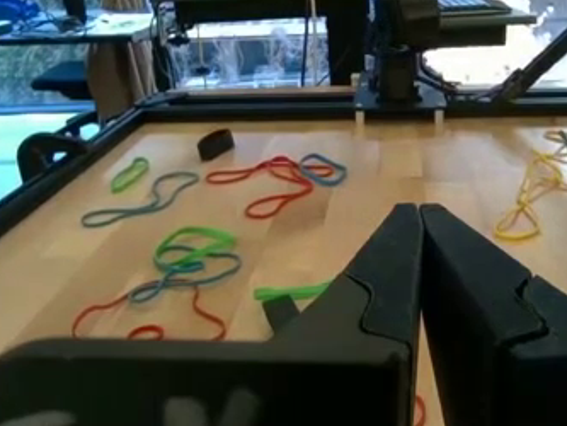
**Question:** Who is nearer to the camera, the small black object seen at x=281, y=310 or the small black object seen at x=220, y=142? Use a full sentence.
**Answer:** Of the two, the small black object seen at x=281, y=310 and the small black object seen at x=220, y=142, the one nearest the camera is the small black object seen at x=281, y=310.

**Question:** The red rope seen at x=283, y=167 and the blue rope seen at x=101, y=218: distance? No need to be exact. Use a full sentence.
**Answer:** Measured in 3D, the distance from the red rope seen at x=283, y=167 to the blue rope seen at x=101, y=218 is 0.19 m.

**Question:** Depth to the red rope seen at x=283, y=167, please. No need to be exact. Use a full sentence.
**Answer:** The camera's distance to the red rope seen at x=283, y=167 comes out to 0.61 m.

